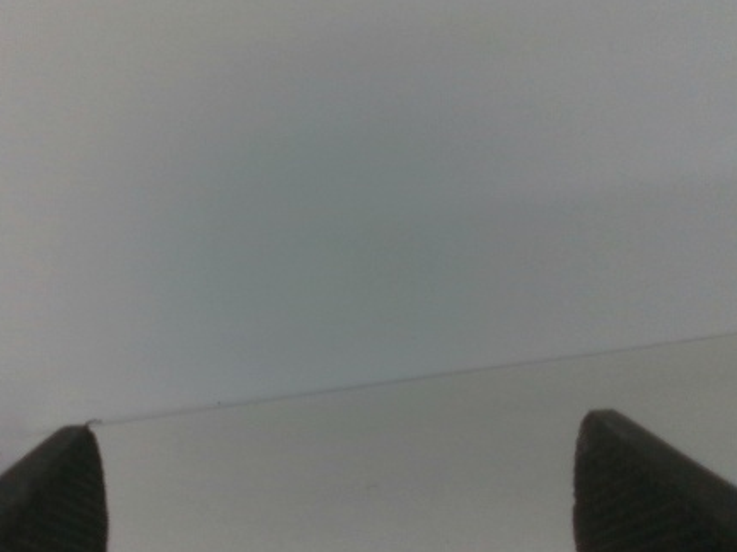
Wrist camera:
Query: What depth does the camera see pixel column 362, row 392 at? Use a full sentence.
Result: From the viewpoint of this photo, pixel column 362, row 392 is 69.2 cm away.
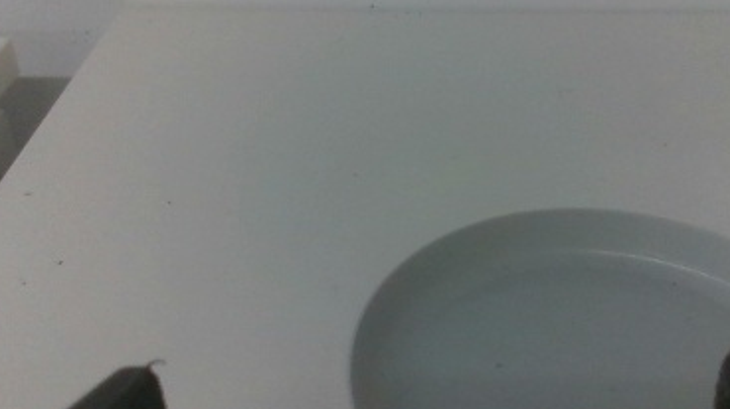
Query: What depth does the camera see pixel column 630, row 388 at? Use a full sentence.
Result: From the viewpoint of this photo, pixel column 630, row 388 is 31.2 cm away.
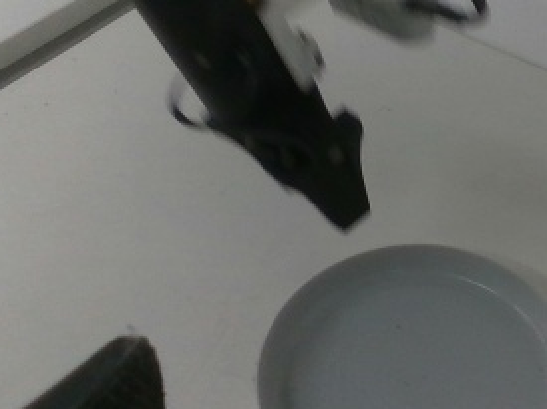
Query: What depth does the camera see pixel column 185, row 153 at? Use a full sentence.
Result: From the viewpoint of this photo, pixel column 185, row 153 is 70.8 cm away.
